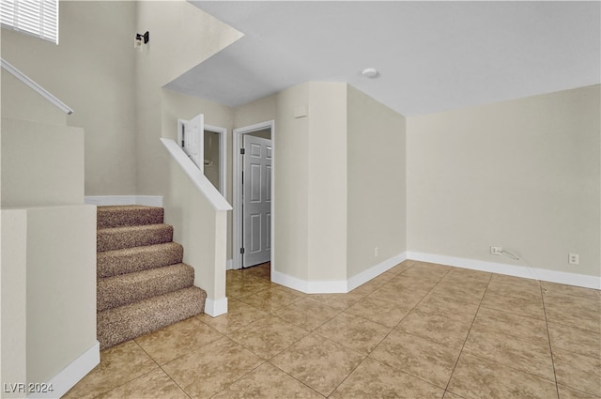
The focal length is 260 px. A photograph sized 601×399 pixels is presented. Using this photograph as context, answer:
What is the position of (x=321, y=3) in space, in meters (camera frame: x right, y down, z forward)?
(0.14, -1.34, 1.80)

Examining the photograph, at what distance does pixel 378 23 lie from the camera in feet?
6.57

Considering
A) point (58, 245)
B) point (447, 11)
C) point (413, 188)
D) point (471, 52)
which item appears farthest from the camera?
point (413, 188)

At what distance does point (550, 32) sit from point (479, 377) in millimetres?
2626

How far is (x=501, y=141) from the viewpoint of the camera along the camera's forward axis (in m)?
3.80

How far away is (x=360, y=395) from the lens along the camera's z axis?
1521 millimetres

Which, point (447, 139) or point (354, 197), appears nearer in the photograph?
point (354, 197)

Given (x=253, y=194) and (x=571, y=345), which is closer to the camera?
(x=571, y=345)

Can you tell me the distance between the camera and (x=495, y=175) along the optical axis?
386 cm

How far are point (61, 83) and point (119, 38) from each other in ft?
3.63

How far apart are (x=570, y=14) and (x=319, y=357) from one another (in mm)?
3025

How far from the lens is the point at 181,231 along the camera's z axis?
9.68 ft

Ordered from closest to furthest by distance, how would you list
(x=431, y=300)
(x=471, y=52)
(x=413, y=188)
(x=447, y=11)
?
1. (x=447, y=11)
2. (x=471, y=52)
3. (x=431, y=300)
4. (x=413, y=188)

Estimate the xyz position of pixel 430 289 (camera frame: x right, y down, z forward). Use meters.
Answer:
(1.59, 1.10, 3.23)

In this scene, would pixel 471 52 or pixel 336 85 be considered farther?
pixel 336 85

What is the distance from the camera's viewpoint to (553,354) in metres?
1.93

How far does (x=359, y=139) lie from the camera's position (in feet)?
11.1

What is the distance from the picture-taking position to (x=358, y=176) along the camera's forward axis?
11.1 ft

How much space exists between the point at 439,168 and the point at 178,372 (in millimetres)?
4332

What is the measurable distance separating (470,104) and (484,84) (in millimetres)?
798

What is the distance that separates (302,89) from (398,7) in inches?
57.3

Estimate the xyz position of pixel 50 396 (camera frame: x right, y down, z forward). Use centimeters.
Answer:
(-138, 109, 146)

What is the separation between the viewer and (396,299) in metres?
2.94
